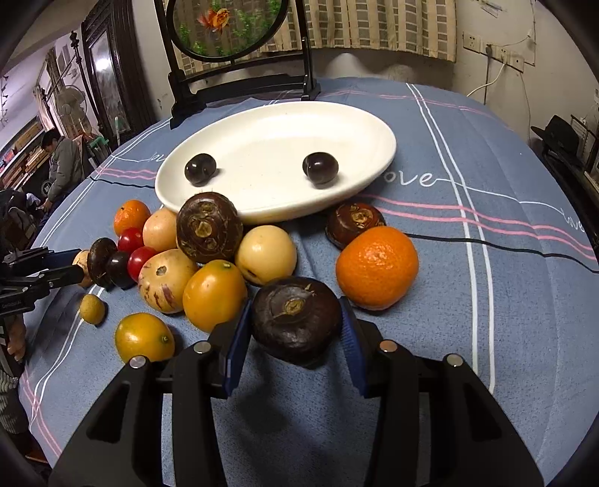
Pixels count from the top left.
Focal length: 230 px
[request] Compute the depth of the blue striped cloth seen at (468, 300) in camera coordinates. (Unit: inches)
[reply] 4.3 inches
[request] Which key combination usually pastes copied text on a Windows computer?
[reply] Ctrl+V
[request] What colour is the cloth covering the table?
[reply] Blue with stripes
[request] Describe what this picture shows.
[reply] A black gripper reaches towards a dark, round, fruit-like item on a covered table, with assorted fruits and an oval dish nearby.
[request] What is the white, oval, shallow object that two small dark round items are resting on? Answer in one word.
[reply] Plate
